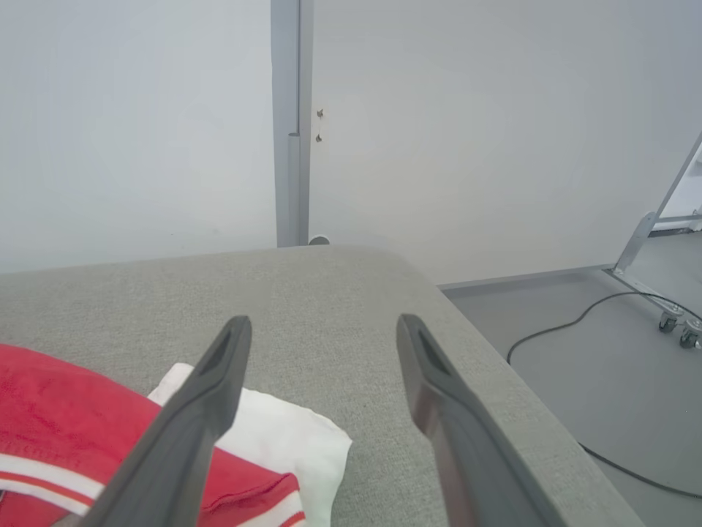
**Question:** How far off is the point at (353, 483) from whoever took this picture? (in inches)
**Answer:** Approx. 8.2 inches.

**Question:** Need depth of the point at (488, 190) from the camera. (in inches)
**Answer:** Approx. 28.3 inches.

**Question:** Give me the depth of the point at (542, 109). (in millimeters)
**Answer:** Approx. 652 millimeters.

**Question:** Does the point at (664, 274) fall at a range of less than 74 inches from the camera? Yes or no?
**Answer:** Yes.

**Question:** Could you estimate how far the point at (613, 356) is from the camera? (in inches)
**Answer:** Approx. 34.1 inches.

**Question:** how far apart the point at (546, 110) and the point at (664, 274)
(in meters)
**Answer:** Approx. 0.861 meters.

